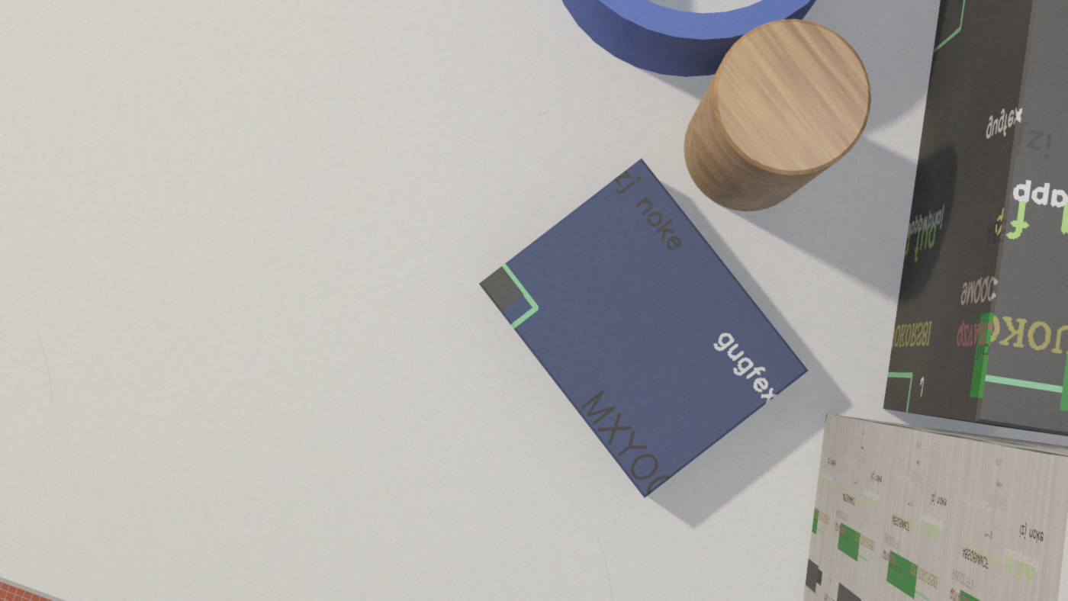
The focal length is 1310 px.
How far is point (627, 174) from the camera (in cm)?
39.4
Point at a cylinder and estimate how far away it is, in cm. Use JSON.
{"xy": [776, 114], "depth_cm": 33.4}
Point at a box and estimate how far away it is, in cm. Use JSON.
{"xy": [643, 327], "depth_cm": 39.2}
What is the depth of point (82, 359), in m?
0.416
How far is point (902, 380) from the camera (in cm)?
39.2
